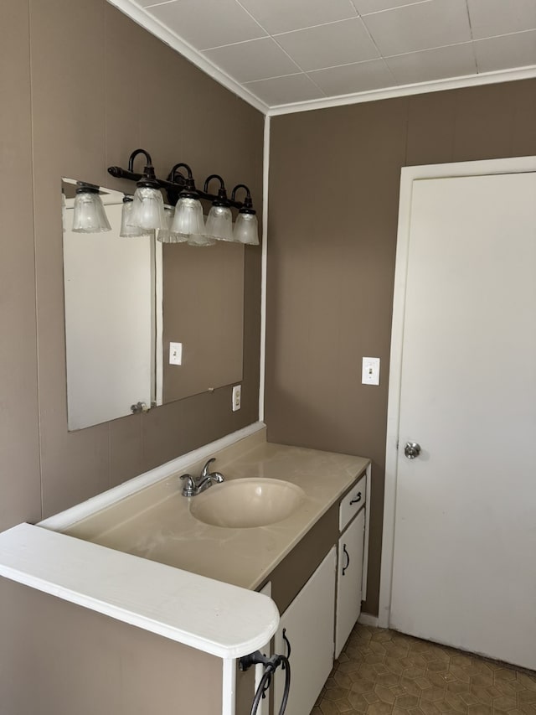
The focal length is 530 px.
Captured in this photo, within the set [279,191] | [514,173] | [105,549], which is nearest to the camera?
[105,549]

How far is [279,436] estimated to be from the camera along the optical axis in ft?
8.57

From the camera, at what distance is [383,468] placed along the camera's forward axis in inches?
94.1

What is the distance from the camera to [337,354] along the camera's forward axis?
244cm

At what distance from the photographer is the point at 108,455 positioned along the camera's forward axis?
1657 millimetres

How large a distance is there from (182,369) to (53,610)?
964 millimetres

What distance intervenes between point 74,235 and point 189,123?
28.6 inches

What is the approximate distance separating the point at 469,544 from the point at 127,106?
212 centimetres

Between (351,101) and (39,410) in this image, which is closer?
(39,410)

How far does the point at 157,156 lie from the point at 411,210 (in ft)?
3.55

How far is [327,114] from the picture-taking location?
2.36 m

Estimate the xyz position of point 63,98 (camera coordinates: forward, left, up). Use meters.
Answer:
(1.42, 0.55, 0.70)

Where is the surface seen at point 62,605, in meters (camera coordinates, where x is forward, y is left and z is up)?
(1.24, 0.48, -0.58)

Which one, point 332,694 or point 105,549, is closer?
point 105,549

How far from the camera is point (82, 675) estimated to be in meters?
1.24

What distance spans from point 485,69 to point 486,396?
4.15 ft

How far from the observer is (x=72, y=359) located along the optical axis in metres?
1.51

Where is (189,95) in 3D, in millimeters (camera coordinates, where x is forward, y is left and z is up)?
(1923, 284, 952)

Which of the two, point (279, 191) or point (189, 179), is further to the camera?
point (279, 191)

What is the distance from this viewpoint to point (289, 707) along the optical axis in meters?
1.62

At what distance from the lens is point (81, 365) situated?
61.1 inches

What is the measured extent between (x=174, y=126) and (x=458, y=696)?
2.37 meters

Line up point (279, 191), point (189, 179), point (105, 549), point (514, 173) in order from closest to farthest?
point (105, 549) < point (189, 179) < point (514, 173) < point (279, 191)
